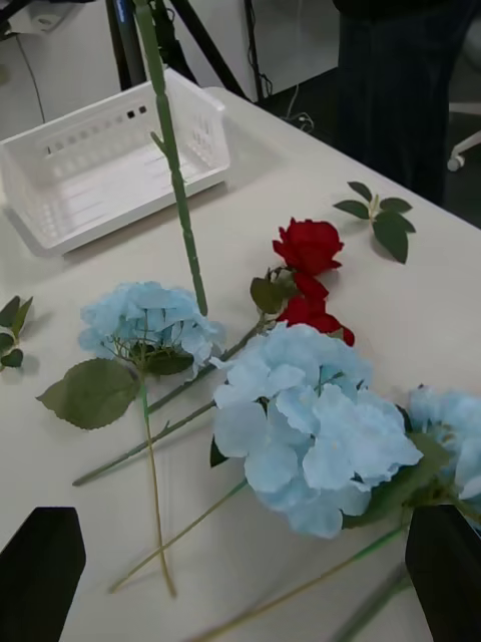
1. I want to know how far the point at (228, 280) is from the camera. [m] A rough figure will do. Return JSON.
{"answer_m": 0.54}
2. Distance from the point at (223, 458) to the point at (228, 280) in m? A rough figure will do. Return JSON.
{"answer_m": 0.24}
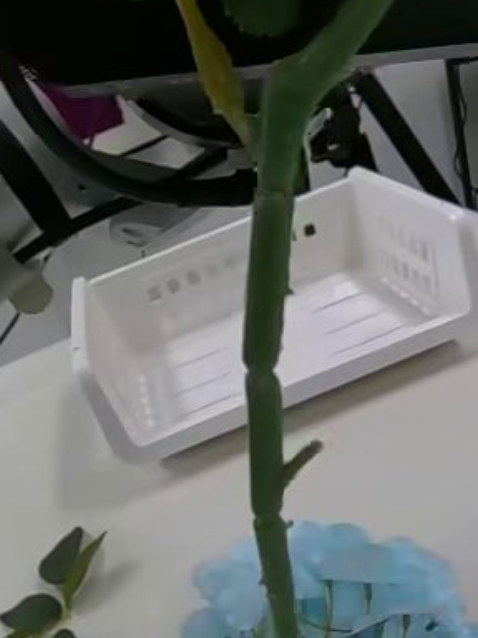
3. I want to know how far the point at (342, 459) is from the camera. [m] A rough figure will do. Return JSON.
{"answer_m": 0.52}
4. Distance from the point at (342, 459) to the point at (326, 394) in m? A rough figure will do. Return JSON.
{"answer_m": 0.10}
